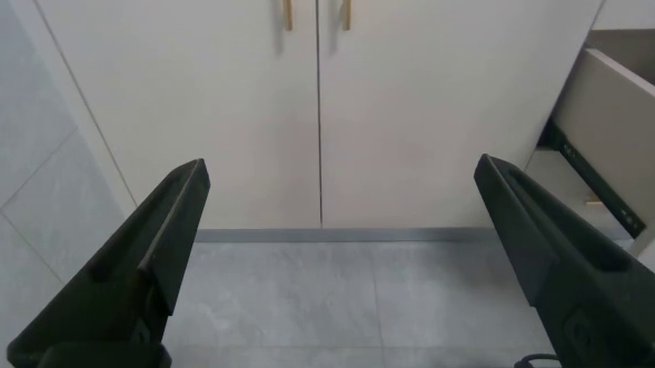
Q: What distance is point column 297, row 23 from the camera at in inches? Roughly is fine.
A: 21 in.
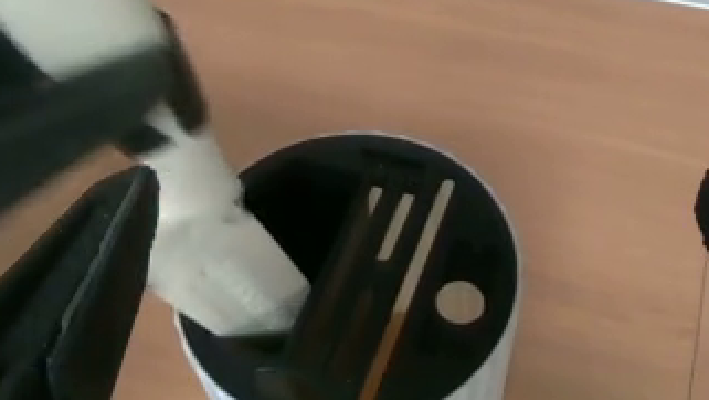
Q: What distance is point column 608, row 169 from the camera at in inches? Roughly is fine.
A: 23 in.
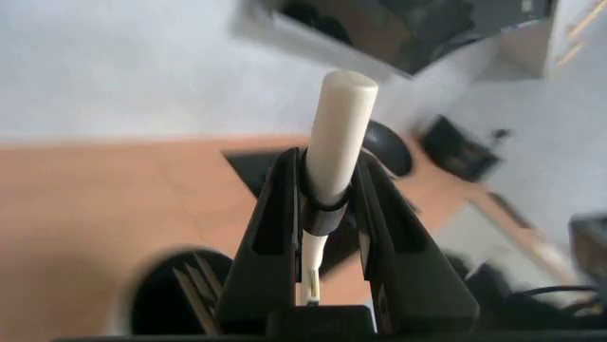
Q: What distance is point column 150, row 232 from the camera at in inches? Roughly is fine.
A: 22 in.
